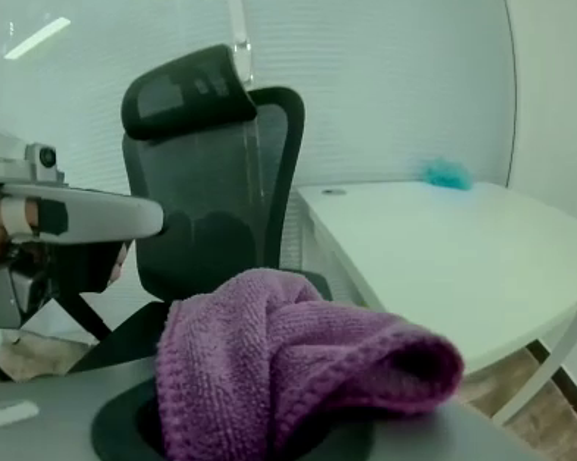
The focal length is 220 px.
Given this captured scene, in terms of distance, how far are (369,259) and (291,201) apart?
0.44m

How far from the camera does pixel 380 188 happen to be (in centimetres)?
64.3

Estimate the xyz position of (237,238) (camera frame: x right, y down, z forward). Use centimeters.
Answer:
(-12.1, 1.9, 51.2)

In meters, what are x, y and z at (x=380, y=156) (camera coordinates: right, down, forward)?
(0.304, -0.238, 0.700)

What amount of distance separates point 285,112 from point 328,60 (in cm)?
29.2

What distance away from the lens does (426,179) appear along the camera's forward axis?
0.72 m

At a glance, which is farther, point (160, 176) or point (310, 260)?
point (310, 260)

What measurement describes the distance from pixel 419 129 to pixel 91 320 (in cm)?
116.2

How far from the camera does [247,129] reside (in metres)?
0.47

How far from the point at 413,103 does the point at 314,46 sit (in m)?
0.36

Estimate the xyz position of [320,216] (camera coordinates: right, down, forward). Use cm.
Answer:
(6.3, -2.7, 43.7)

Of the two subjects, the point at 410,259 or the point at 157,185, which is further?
the point at 157,185

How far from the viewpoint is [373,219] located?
0.42m

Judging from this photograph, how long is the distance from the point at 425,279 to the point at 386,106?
24.12 inches

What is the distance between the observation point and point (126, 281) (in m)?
0.73

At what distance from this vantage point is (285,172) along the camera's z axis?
1.539ft

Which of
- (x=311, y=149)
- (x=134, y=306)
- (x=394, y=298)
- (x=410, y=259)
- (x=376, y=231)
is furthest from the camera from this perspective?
(x=134, y=306)

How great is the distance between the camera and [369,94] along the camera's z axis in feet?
2.04

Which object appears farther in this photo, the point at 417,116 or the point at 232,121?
the point at 417,116

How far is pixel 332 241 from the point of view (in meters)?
0.36

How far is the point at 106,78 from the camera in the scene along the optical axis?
470 millimetres

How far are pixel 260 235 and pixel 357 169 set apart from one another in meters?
0.41

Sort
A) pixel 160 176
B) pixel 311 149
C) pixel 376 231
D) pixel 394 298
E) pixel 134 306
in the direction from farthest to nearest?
pixel 134 306
pixel 311 149
pixel 160 176
pixel 376 231
pixel 394 298
